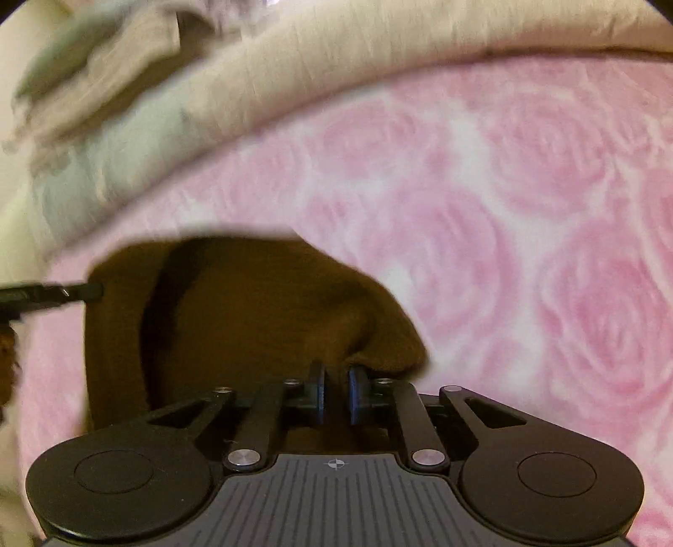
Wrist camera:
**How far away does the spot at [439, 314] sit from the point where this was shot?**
about 6.7 in

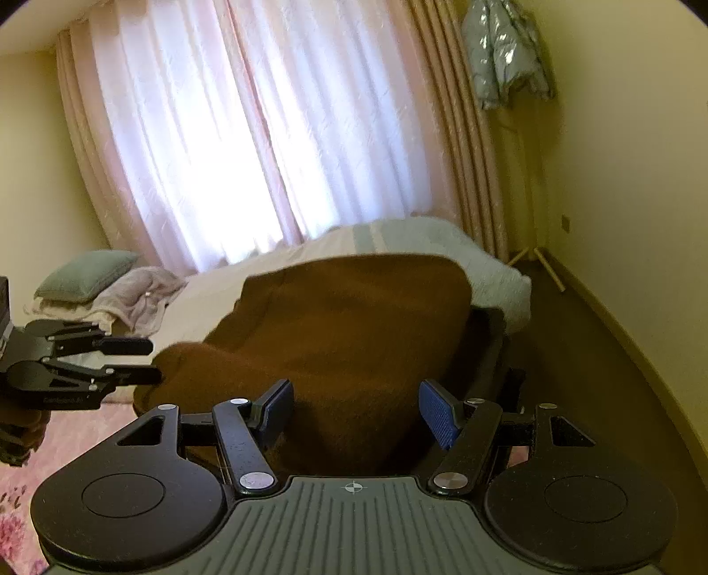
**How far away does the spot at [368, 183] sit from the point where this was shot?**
about 73.3 in

